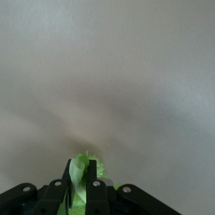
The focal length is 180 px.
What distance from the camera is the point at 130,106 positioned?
0.767 ft

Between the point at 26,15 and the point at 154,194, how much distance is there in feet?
0.967

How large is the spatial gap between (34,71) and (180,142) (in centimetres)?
21.5

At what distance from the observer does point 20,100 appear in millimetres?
221

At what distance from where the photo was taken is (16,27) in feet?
0.651

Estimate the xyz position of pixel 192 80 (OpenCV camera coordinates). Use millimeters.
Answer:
(106, -34, 232)

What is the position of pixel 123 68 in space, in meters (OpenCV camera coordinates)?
(0.019, -0.047, 0.221)

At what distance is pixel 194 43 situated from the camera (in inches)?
8.68

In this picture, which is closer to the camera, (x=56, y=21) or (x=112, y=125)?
(x=56, y=21)

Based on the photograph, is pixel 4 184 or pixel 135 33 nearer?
pixel 135 33

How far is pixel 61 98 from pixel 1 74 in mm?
78

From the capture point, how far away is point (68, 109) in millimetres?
229

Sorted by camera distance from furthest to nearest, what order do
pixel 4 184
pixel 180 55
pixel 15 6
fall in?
1. pixel 4 184
2. pixel 180 55
3. pixel 15 6

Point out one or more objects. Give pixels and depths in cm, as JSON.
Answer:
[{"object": "lettuce", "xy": [82, 174], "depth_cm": 13.5}]

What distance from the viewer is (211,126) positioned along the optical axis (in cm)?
25.1

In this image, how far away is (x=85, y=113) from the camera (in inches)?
9.12

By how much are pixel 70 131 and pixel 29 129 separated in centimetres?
5.5

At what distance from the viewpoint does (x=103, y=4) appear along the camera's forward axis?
0.659ft
